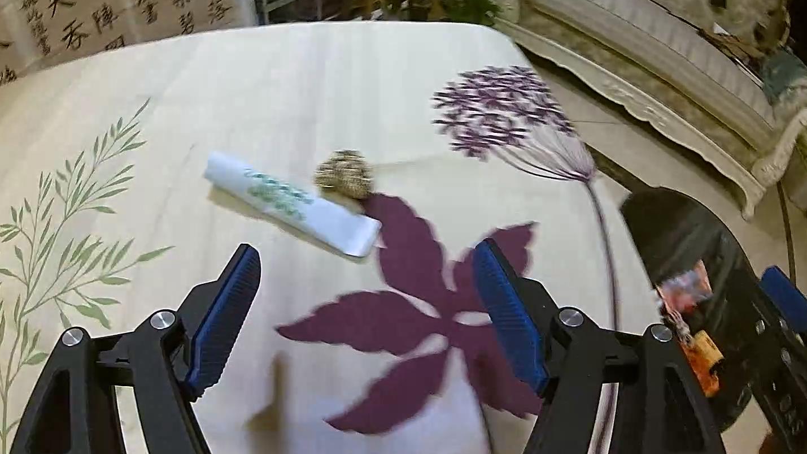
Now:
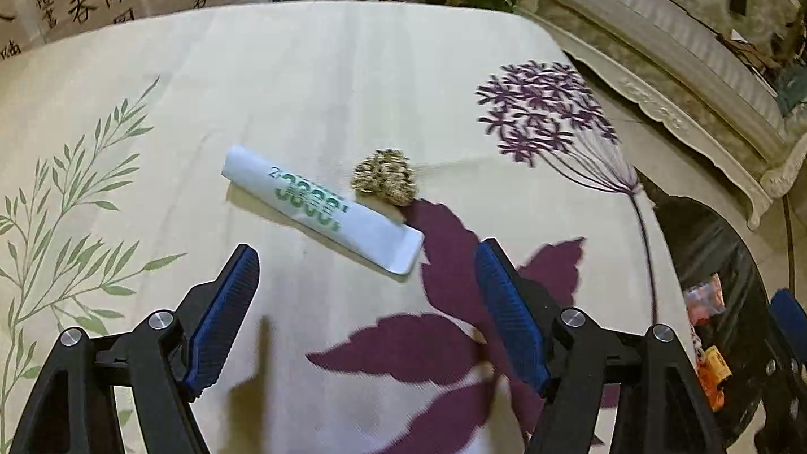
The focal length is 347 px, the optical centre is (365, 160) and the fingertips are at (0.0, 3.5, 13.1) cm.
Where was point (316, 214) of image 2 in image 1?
[284, 207]
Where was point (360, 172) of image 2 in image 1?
[321, 170]
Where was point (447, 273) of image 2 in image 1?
[402, 256]
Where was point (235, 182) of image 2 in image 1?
[216, 184]
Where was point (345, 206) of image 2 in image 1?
[309, 199]
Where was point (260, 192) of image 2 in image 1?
[236, 191]
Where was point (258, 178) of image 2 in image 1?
[235, 179]
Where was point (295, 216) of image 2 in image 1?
[266, 209]
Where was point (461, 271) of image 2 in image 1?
[415, 254]
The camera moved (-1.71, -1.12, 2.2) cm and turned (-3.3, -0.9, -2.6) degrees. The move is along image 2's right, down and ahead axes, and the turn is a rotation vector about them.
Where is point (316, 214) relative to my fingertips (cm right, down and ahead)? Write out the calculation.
Match in image 1: (284, 207)
Lens distortion: small
Corrected for the turn = (284, 207) rotated by (3.3, 0.9, 2.6) degrees = (289, 183)
Shift in y = 183 − 214 = -31 px
Pixels from centre = 183 − 160 = 23 px
Depth = (focal length × move down − pixels from centre × move ahead) / shift = (347 × (-1.12) − 23 × 2.2) / (-31) = (-388.64 − 50.6) / (-31) = -439.24 / (-31) = 14.2 cm
Right of the camera = (x − centre x) × depth / focal length = (316 − 365) × 14.2 / 347 = -2.0 cm
Down from the camera = (y − centre y) × depth / focal length = (214 − 160) × 14.2 / 347 = 2.2 cm
From the fingertips = (right, down, depth) − fingertips = (-2.0, 2.2, 14.2) − (0.0, 3.5, 13.1) = (-2.0, -1.3, 1.1) cm
If I closed now, would that point be between the fingertips? maybe
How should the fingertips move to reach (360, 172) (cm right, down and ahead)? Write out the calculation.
Match in image 1: (321, 170)
Lens distortion: small
Corrected for the turn = (321, 170) rotated by (3.3, 0.9, 2.6) degrees = (327, 148)
Shift in x = 327 − 360 = -33 px
Pixels from centre = 327 − 365 = -38 px
Depth = (focal length × move right − pixels from centre × move ahead) / shift = (347 × (-1.71) − (-38) × 2.2) / (-33) = (-593.37 − (-83.6)) / (-33) = -509.77 / (-33) = 15.4 cm
Right of the camera = (x − centre x) × depth / focal length = (360 − 365) × 15.4 / 347 = -0.2 cm
Down from the camera = (y − centre y) × depth / focal length = (172 − 160) × 15.4 / 347 = 0.5 cm
From the fingertips = (right, down, depth) − fingertips = (-0.2, 0.5, 15.4) − (0.0, 3.5, 13.1) = (-0.2, -3.0, 2.3) cm
If I closed now, would that point be between the fingertips? no
